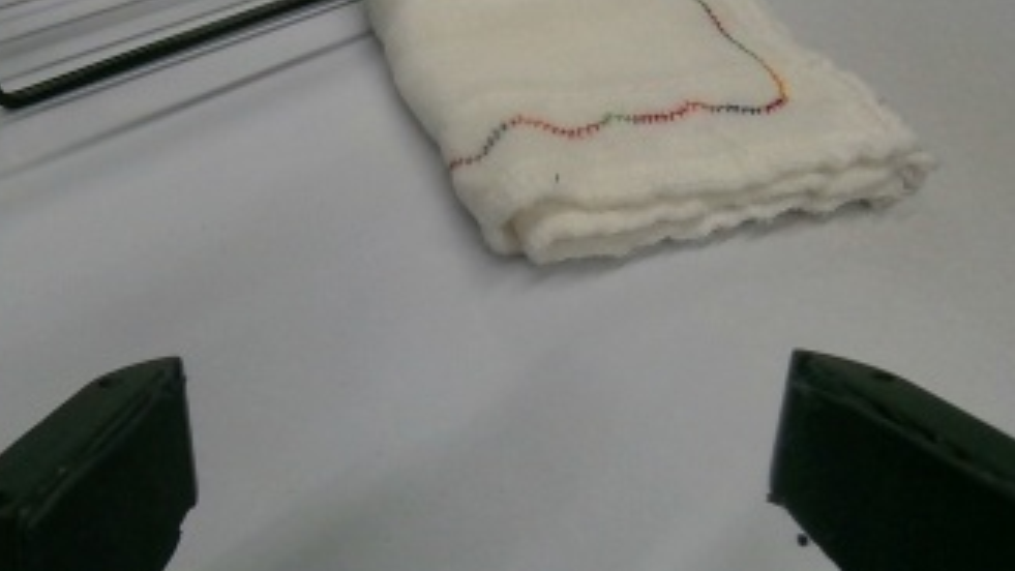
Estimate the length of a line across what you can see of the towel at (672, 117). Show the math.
Real size ≈ 13.8 cm
Opposite edges: (417, 117), (895, 117)
Size in pixels = 895 - 417 = 478 px
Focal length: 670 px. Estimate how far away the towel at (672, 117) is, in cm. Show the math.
Depth = focal length × real size / size in pixels = 670 × 13.8 / 478 = 19.3 cm
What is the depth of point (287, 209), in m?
0.176
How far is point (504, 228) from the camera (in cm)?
16.6
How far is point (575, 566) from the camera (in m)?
0.129
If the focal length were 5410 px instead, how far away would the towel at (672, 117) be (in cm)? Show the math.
Depth = focal length × real size / size in pixels = 5410 × 13.8 / 478 = 156.2 cm
